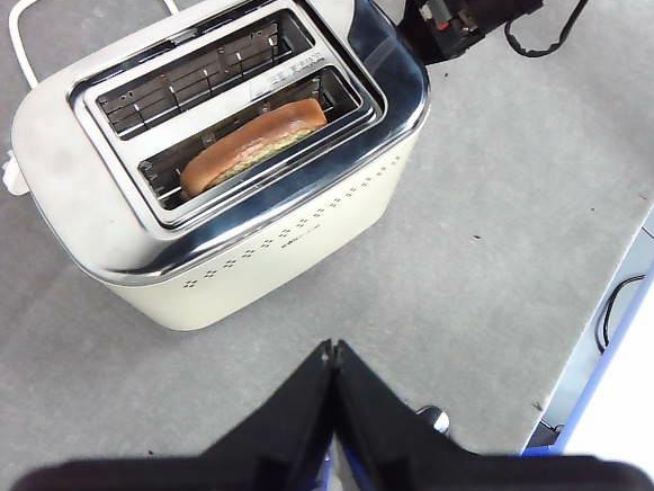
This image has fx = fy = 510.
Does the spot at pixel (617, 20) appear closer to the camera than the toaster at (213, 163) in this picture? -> No.
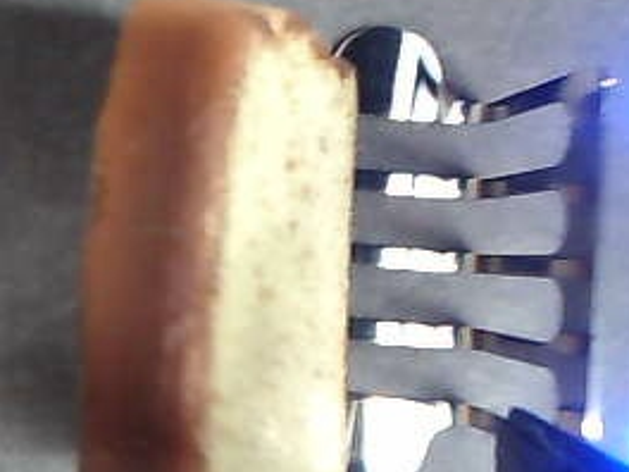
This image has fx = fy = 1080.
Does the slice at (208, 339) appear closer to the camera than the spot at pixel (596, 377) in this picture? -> Yes.
